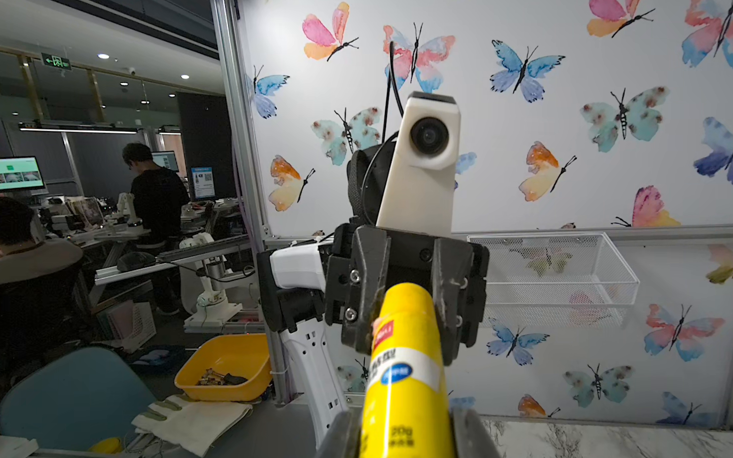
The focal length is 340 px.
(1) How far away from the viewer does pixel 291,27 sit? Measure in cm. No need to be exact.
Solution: The camera is 70 centimeters from pixel 291,27.
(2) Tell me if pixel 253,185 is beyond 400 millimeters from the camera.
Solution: yes
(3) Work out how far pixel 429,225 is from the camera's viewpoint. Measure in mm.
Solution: Pixel 429,225 sits about 206 millimeters away.
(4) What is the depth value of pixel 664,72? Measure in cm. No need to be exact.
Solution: It's about 59 centimeters away.
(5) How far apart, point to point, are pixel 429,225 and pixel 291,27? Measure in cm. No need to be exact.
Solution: The distance is about 65 centimeters.
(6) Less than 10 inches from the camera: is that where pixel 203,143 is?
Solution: no
